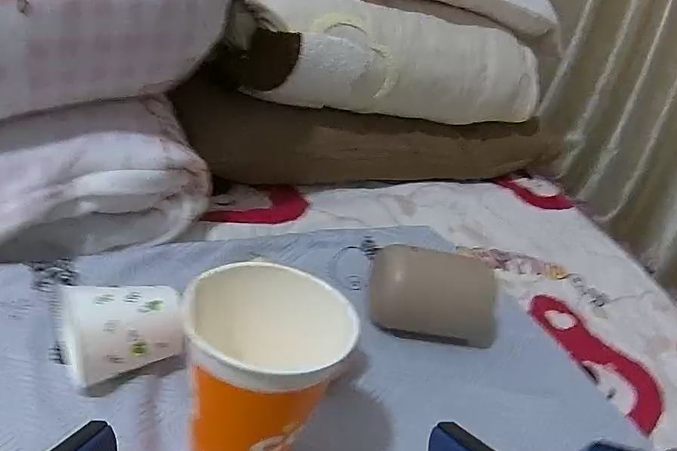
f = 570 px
[request] If the orange paper cup near x=260, y=384 is struck on the side facing away from the taupe cup near x=434, y=297, which way does it get knocked from the camera's view, left or right?
Options: left | right
[reply] right
[request] Would the taupe cup near x=434, y=297 need a longer hook than the orange paper cup near x=260, y=384 to pull it in to the camera?
Options: no | yes
[reply] yes
[request] If a gripper meant to grasp the rightmost of the orange paper cup near x=260, y=384 or the taupe cup near x=434, y=297 in the image slipped onto the other one, which did it end up grasping?
Options: the taupe cup | the orange paper cup
[reply] the orange paper cup
[request] Cropping away the lower part of the picture bit by bit, which of the taupe cup near x=434, y=297 or the orange paper cup near x=260, y=384 is the last to remain?
Options: the taupe cup | the orange paper cup
[reply] the taupe cup
[request] Were both items moved onto the same ray from the camera without changing their distances, which would be the occluded one, the orange paper cup near x=260, y=384 or the taupe cup near x=434, y=297?
Options: the taupe cup | the orange paper cup
[reply] the taupe cup
[request] After spinning the image a full circle, would the white floral cup near x=120, y=334 lie right or left of centre?
Options: right | left
[reply] left
